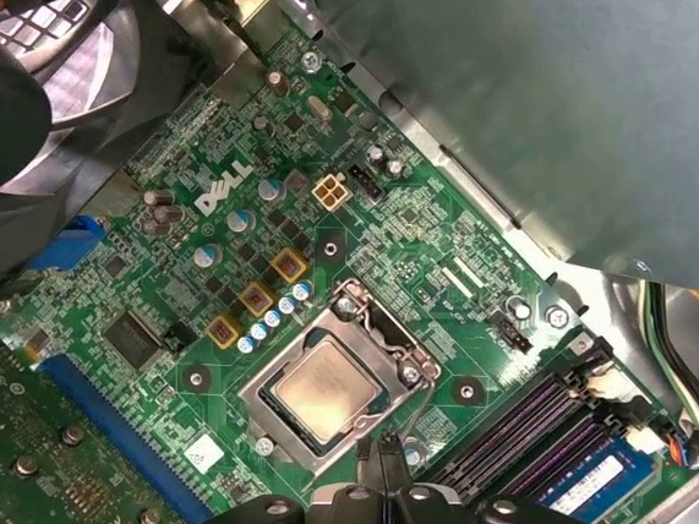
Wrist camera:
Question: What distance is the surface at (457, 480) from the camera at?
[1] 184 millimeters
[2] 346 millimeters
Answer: [1] 184 millimeters

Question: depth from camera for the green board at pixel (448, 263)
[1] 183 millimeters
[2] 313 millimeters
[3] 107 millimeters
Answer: [1] 183 millimeters

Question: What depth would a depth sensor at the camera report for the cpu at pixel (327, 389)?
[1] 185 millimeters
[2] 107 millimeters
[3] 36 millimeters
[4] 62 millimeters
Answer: [1] 185 millimeters

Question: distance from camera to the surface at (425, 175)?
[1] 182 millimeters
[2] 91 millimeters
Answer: [1] 182 millimeters

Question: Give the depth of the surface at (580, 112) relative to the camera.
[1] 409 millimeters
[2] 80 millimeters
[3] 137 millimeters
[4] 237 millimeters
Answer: [2] 80 millimeters

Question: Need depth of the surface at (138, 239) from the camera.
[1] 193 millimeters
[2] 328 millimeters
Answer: [1] 193 millimeters

